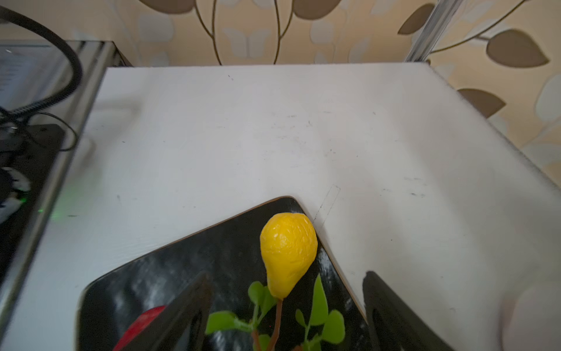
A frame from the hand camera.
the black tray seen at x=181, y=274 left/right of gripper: left
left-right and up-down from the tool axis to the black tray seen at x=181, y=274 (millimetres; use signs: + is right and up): (-93, -70)
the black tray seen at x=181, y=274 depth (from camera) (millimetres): 177
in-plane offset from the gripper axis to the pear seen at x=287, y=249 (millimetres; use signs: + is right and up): (2, -36)
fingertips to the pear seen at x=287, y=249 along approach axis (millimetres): 52
